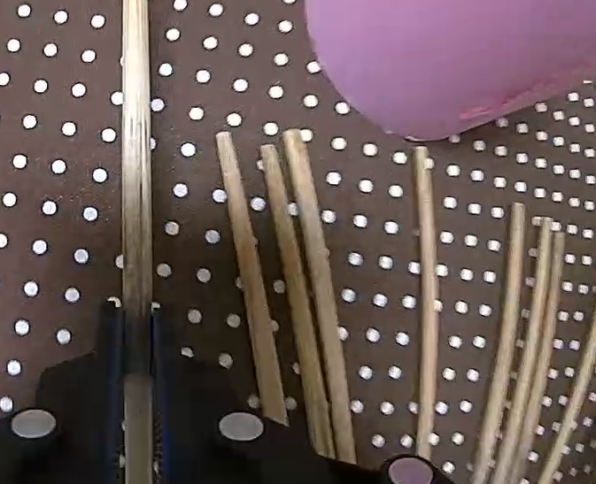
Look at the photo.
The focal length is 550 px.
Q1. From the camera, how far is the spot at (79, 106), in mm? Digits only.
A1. 137

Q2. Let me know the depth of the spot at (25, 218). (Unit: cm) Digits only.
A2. 13.0

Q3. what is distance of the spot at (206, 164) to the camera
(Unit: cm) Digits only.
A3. 14.9

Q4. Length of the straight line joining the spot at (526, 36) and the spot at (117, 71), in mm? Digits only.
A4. 107

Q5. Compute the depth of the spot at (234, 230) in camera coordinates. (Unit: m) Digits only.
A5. 0.150

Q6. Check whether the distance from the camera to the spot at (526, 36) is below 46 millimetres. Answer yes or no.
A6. No.

